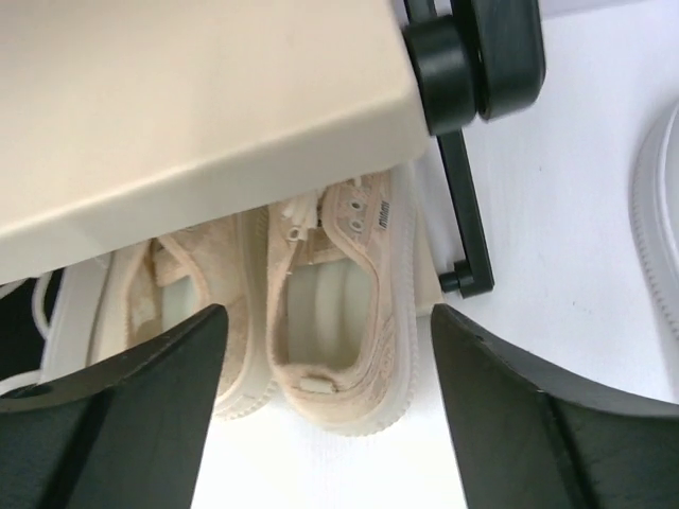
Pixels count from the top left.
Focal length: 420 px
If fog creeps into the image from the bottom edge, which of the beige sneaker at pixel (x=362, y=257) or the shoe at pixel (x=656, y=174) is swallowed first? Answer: the beige sneaker
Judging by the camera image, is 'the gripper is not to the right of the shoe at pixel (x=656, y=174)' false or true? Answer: true
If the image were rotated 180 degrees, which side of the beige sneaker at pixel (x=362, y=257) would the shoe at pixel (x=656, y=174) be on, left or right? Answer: left
